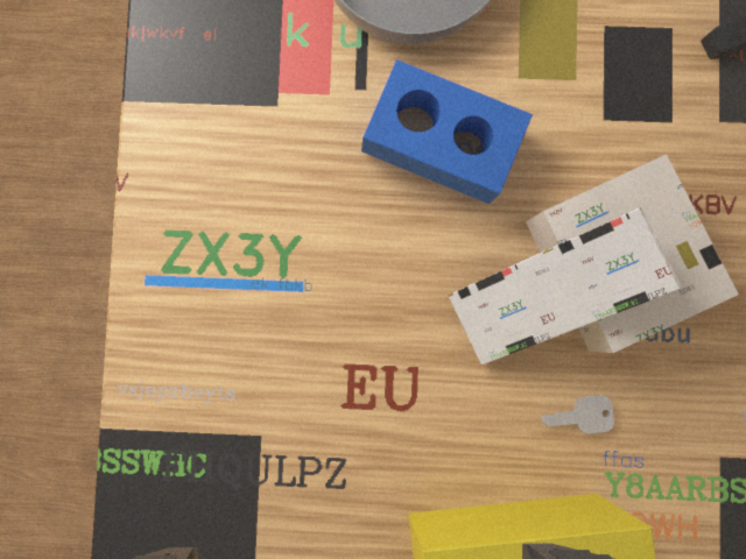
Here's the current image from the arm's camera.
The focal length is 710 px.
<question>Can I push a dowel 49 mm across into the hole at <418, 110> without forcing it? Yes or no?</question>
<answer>no</answer>
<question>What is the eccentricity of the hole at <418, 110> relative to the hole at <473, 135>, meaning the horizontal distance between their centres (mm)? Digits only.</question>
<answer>31</answer>
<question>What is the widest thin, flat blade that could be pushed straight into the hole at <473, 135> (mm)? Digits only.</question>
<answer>21</answer>
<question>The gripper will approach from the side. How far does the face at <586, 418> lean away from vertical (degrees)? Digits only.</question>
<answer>90</answer>
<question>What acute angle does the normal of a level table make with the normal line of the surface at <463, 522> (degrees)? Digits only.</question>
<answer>90</answer>
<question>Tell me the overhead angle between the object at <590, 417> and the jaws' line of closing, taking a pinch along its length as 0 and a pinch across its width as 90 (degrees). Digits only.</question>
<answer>6</answer>
